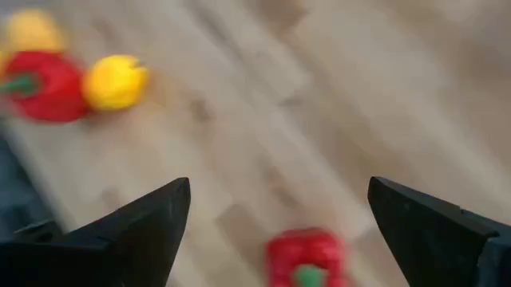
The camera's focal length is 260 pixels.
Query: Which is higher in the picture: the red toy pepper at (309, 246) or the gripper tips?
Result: The gripper tips are higher in the picture.
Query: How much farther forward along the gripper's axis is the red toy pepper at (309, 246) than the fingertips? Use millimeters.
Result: The red toy pepper at (309, 246) is 57 millimeters ahead.
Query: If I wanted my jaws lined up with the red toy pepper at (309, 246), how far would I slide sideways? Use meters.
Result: From here, 0.026 meters right.
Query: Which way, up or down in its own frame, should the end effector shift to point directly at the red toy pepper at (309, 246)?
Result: For pointing at the red toy pepper at (309, 246), the required vertical shift in the gripper frame is down.
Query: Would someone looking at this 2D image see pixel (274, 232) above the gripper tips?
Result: No.
